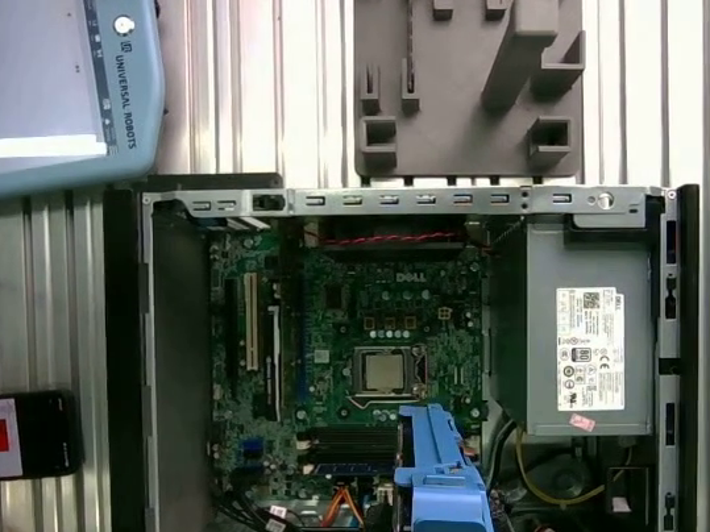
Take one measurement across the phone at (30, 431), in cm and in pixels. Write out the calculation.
Actual size ~ 7.9 cm
Endpoints: (28, 392), (34, 478)
Size in the image = sqrt((34 - 28)**2 + (478 - 392)**2) = 86 px
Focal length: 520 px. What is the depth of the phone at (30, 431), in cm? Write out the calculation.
Distance from the camera = focal length * actual size / size in the image = 520 * 7.9 / 86 = 47.8 cm
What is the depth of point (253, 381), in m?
0.468
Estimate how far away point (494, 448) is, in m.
0.468
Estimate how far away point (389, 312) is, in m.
0.467
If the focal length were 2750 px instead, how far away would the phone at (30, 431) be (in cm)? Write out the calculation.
Distance from the camera = focal length * actual size / size in the image = 2750 * 7.9 / 86 = 252.6 cm
